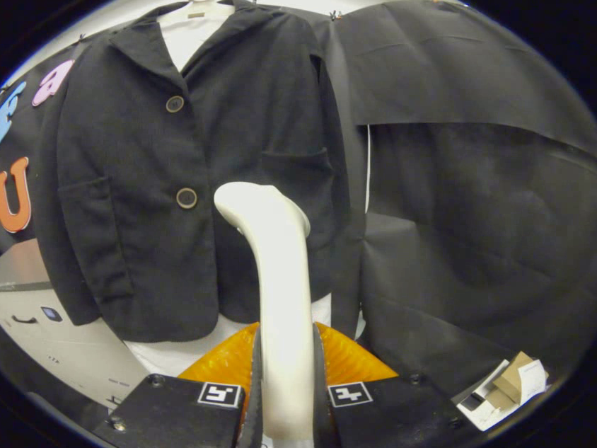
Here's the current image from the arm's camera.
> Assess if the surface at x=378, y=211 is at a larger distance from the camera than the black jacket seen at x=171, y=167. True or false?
true
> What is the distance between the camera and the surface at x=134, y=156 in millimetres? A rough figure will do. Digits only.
186
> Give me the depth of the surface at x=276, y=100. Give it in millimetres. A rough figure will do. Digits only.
241
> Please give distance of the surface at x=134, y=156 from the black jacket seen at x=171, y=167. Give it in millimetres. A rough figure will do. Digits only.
49
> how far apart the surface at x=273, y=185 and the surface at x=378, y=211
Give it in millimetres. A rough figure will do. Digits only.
670
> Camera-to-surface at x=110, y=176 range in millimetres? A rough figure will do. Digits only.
175
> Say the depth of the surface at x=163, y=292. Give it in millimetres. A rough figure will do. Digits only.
221
